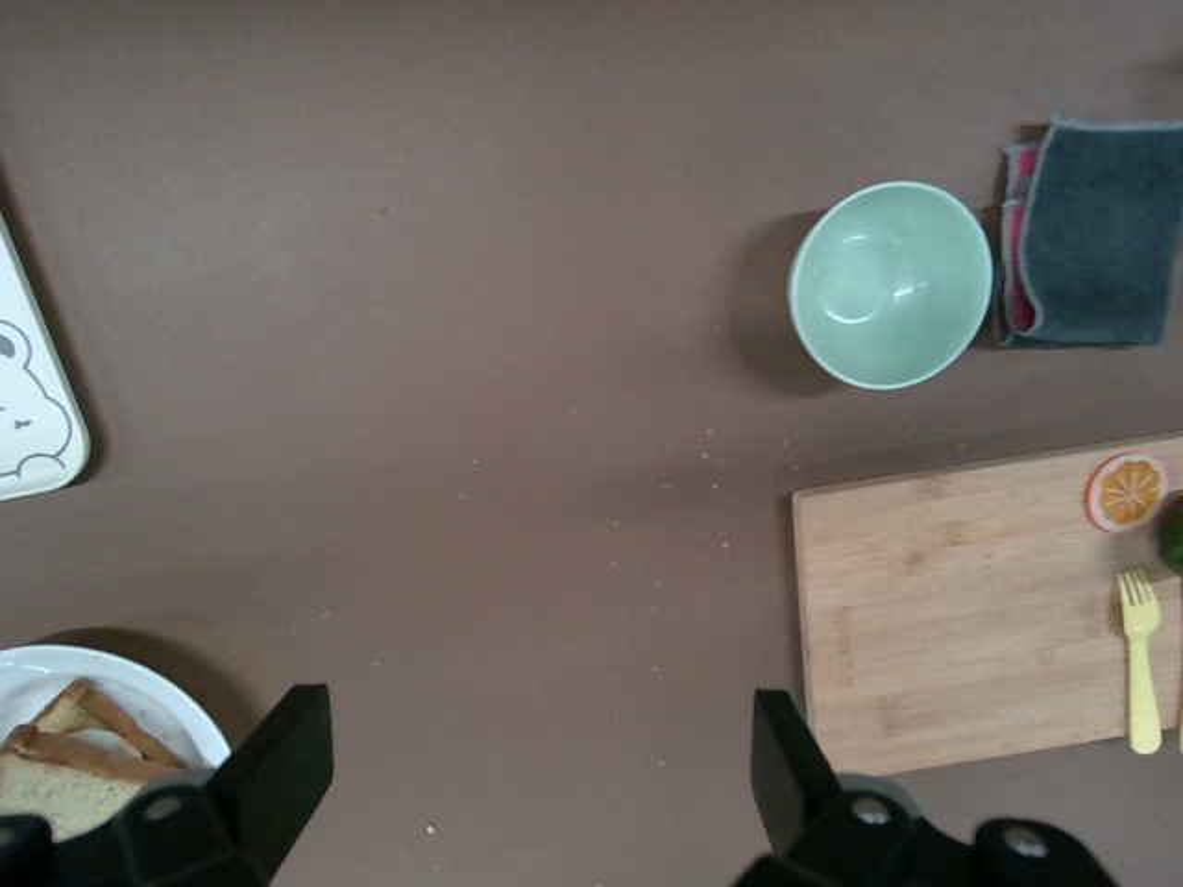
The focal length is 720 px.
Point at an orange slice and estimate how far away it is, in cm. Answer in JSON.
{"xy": [1128, 488], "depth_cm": 49.3}
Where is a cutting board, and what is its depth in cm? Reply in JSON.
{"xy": [963, 638], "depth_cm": 52.1}
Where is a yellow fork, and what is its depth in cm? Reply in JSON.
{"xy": [1139, 605], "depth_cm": 51.0}
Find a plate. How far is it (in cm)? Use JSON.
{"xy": [34, 673], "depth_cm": 48.6}
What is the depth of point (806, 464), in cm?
49.8
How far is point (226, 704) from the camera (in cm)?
52.2
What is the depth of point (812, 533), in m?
0.495
